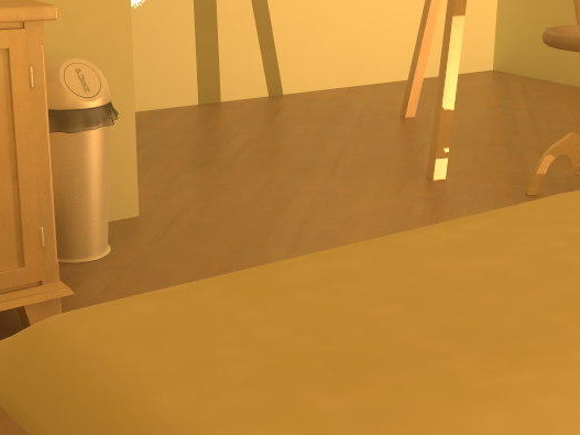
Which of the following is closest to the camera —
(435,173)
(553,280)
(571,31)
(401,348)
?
(401,348)

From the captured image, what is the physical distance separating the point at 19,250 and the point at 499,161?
2122 mm

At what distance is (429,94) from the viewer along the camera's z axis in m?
4.97

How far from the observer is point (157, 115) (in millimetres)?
4406

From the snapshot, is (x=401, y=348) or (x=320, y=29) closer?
(x=401, y=348)

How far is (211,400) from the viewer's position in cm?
103

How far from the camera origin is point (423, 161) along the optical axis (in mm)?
3666

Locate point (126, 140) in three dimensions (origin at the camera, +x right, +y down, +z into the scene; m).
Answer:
(-0.48, -0.23, 2.91)

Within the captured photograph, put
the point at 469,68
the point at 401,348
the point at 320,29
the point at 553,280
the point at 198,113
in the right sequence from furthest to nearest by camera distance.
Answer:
the point at 469,68
the point at 320,29
the point at 198,113
the point at 553,280
the point at 401,348

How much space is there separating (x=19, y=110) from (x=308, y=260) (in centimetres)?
85

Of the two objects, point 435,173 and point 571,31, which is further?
point 435,173

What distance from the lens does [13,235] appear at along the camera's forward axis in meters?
2.06

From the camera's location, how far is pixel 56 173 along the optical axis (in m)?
2.53

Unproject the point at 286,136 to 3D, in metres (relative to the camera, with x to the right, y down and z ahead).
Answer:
(-0.01, -0.34, 4.04)

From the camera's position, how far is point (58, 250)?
2617 mm

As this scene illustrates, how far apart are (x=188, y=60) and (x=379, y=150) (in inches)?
47.0

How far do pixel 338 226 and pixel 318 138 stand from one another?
3.75ft

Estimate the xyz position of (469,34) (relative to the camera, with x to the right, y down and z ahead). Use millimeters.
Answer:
(1032, -1051, 5546)

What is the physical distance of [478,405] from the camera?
3.34ft

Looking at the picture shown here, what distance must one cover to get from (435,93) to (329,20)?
659mm

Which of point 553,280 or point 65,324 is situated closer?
point 65,324

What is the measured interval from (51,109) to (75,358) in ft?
4.75

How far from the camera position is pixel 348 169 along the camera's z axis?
3.55 m
